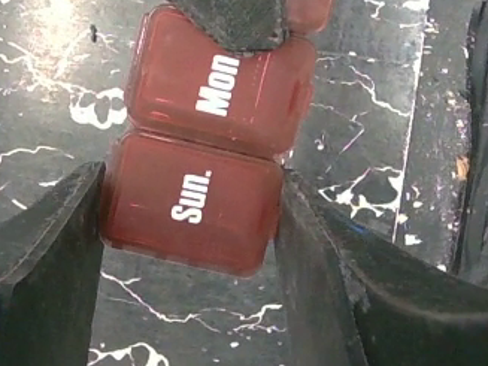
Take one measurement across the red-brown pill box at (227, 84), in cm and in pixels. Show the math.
Physical size ≈ 4.0 cm
Edge pixels: (132, 63), (307, 102)
Size in pixels = √((307 - 132)² + (102 - 63)²) = 179 px
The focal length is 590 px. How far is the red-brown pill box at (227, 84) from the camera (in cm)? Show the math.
Depth = focal length · physical size / size in pixels = 590 · 4.0 / 179 = 13.2 cm
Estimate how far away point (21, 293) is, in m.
0.077
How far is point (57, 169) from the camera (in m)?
0.370
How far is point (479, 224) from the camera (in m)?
0.325
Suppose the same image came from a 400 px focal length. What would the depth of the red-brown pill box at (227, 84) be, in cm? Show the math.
Depth = focal length · physical size / size in pixels = 400 · 4.0 / 179 = 8.9 cm
